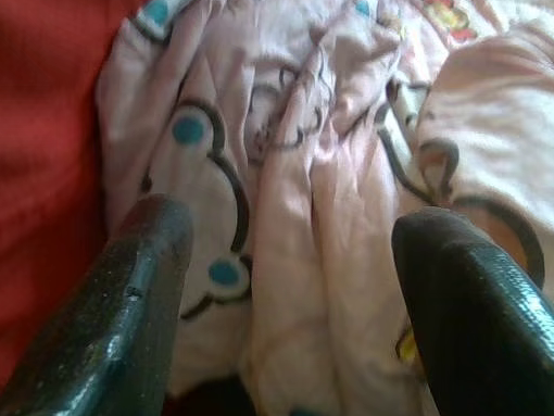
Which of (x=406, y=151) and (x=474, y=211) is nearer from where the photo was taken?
(x=474, y=211)

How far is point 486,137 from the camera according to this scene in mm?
361

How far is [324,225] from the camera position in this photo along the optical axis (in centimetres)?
35.9

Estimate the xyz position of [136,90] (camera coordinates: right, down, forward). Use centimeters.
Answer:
(-12.6, -10.4, 38.2)

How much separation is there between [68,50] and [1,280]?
0.623 ft

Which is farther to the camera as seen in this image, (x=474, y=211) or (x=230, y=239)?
(x=230, y=239)

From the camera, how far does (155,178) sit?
1.295 feet

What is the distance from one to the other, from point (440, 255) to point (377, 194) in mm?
288

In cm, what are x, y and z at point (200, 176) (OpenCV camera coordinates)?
(-6.8, -2.8, 38.4)

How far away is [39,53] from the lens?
28.1 centimetres

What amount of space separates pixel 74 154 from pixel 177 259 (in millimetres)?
328

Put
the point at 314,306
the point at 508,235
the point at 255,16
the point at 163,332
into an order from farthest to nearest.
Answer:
the point at 255,16 > the point at 314,306 > the point at 508,235 > the point at 163,332

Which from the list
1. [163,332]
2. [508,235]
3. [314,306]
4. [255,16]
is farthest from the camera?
[255,16]

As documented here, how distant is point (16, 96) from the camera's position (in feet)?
0.927

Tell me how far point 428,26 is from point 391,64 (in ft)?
0.554

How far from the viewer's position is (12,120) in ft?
0.938

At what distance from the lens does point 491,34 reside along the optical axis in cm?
65.2

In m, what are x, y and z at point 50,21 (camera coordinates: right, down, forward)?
(-0.147, -0.121, 0.273)

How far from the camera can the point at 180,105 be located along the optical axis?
38.3 centimetres

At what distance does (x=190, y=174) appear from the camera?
385 mm

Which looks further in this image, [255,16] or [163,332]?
[255,16]
